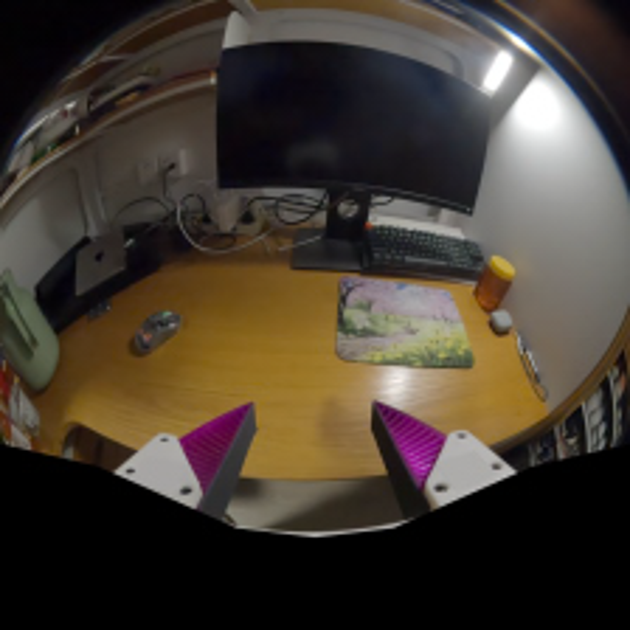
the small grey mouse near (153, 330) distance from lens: 35.7 cm.
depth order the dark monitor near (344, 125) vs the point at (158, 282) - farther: The point at (158, 282).
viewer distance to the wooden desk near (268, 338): 40.1 cm.
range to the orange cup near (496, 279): 44.4 cm.
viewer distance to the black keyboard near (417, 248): 53.3 cm.
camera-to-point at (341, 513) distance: 78.4 cm.
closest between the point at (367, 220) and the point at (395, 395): The point at (395, 395).
